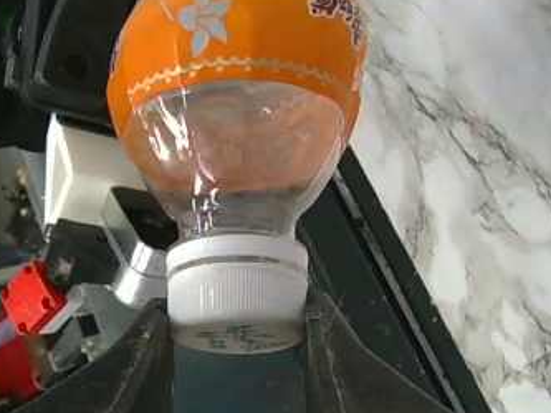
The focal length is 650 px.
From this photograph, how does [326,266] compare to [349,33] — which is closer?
[349,33]

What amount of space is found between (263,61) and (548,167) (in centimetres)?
27.2

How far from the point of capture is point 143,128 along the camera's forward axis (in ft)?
0.437

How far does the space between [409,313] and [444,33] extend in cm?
19.0

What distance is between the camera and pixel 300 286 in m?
0.132

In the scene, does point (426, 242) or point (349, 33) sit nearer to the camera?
point (349, 33)

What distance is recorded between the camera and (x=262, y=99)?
0.127 meters

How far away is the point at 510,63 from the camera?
0.359 meters

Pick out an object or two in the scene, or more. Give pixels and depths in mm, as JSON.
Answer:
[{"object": "white cap", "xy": [237, 299], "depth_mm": 124}, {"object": "orange bottle", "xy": [242, 35], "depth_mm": 125}]

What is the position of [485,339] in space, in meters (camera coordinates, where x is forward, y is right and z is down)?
(0.402, 0.130, 0.083)

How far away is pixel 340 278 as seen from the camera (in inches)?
19.55

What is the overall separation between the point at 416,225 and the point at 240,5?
32.3 cm

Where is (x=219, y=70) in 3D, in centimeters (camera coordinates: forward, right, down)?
(12.5, -1.1, -2.6)

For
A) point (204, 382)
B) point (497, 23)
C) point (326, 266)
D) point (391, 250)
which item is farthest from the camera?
point (204, 382)

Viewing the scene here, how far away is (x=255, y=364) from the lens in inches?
23.52

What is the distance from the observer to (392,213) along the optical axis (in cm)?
44.3

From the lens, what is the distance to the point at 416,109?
41.4 centimetres

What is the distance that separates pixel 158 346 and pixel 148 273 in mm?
90
